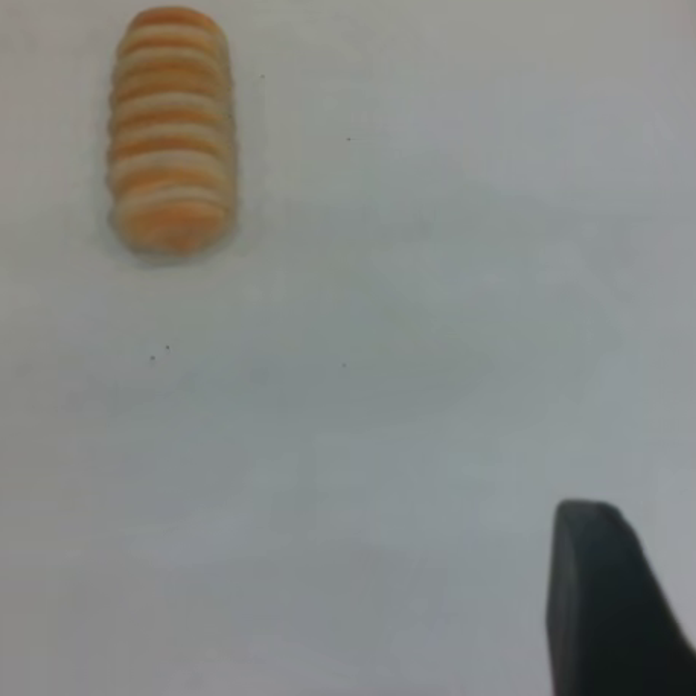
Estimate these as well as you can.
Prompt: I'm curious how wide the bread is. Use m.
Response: 0.062 metres

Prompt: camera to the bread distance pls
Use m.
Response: 0.465 metres

